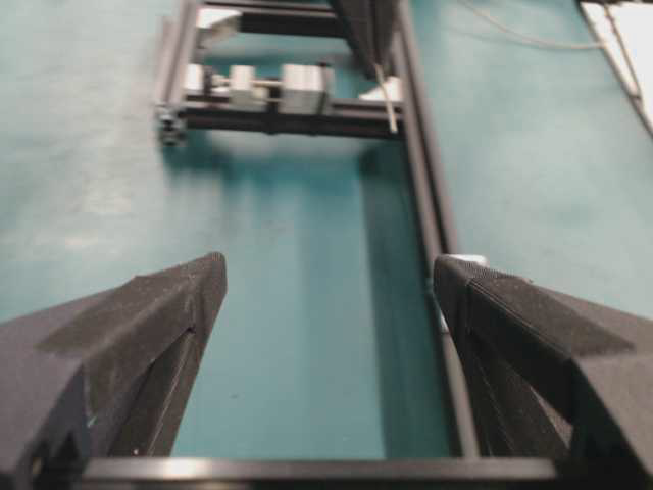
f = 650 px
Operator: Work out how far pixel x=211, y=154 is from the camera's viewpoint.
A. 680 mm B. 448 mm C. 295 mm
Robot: B. 448 mm
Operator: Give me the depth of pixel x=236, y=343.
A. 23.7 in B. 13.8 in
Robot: B. 13.8 in
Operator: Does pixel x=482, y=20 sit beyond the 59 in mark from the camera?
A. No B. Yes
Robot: A. No
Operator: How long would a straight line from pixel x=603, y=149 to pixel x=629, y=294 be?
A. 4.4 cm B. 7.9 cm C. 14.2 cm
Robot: C. 14.2 cm
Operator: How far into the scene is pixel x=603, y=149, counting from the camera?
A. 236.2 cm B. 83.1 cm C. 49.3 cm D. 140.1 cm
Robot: C. 49.3 cm
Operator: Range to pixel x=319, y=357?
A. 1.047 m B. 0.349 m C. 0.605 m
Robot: B. 0.349 m
